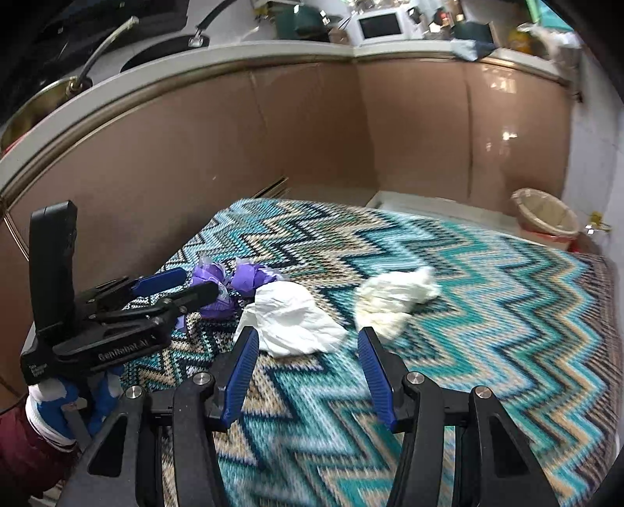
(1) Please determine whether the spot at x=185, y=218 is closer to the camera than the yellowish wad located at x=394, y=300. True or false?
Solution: False
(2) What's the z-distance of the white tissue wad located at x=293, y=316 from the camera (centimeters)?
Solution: I'd say 16.7 cm.
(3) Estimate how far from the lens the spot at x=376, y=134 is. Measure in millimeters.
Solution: I'd estimate 905 mm.
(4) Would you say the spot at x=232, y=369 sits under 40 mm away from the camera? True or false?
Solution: False
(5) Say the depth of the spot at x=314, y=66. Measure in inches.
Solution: That's 21.3 in.
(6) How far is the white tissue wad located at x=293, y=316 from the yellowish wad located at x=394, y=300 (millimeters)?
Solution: 74 mm or so.
